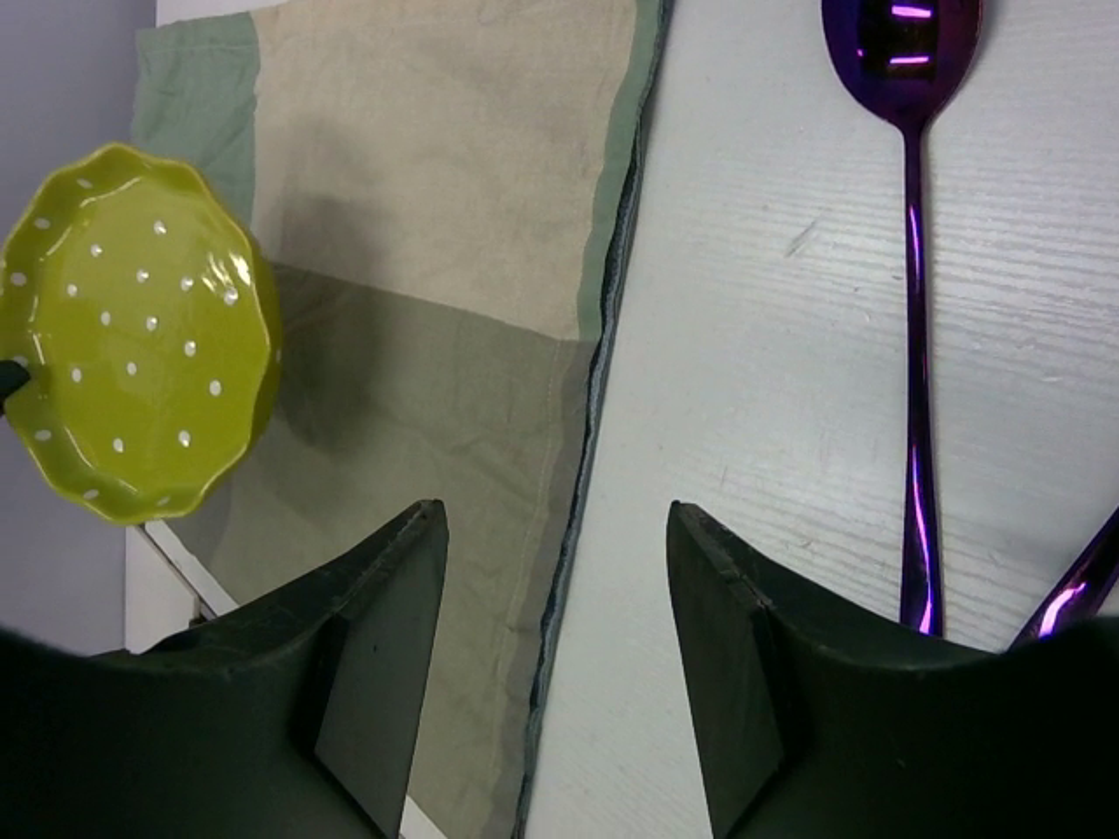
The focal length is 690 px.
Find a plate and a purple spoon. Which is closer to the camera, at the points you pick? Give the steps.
Plate: pixel (142, 310), depth ~ 36.4 cm
Purple spoon: pixel (899, 53), depth ~ 17.9 cm
Comparison: 17.9 < 36.4
Answer: purple spoon
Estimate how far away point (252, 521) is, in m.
0.487
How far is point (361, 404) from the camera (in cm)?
38.5
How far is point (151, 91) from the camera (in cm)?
56.1
